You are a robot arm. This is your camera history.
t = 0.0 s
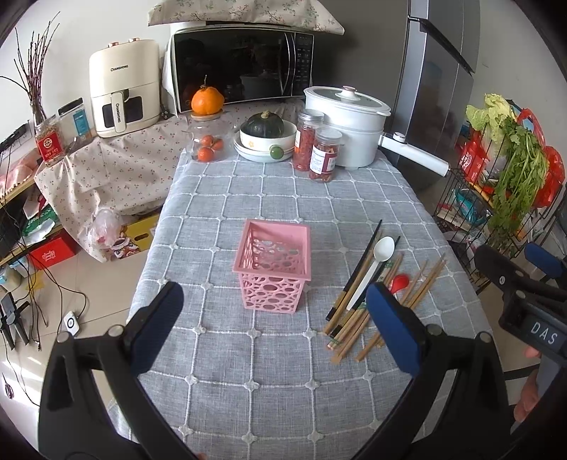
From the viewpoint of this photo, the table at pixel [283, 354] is 22.7cm away.
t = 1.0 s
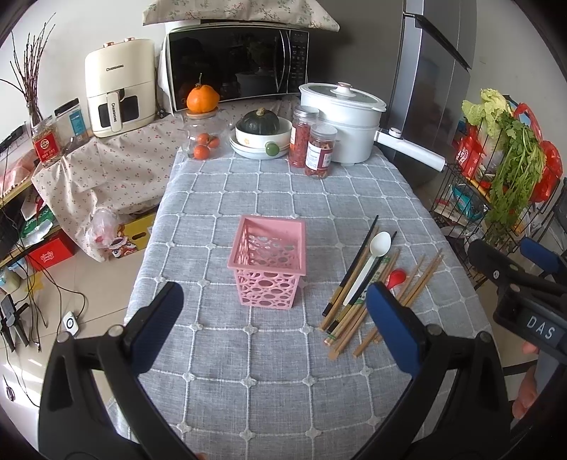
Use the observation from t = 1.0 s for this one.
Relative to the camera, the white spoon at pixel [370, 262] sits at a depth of 31.0cm.
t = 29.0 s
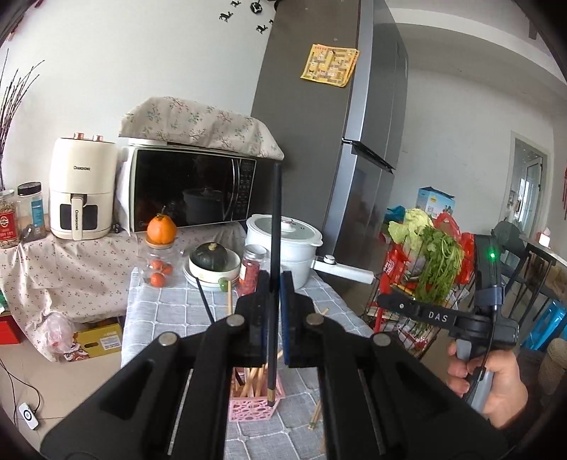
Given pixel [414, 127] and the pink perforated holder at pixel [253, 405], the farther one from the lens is pixel [414, 127].
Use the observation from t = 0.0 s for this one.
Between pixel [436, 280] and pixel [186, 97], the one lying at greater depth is pixel [186, 97].
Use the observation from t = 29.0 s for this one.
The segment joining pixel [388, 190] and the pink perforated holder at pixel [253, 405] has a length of 140.8cm.
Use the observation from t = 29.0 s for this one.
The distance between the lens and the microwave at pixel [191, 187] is 63.2cm.
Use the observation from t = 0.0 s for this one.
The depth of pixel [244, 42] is 44.6cm.
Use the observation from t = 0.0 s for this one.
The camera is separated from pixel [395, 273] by 31.6cm.
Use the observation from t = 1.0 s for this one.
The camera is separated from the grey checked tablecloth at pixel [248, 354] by 22.4cm.
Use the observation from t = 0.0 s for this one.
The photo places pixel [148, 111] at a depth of 50.4cm.
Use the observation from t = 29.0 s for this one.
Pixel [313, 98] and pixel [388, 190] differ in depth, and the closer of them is pixel [313, 98].
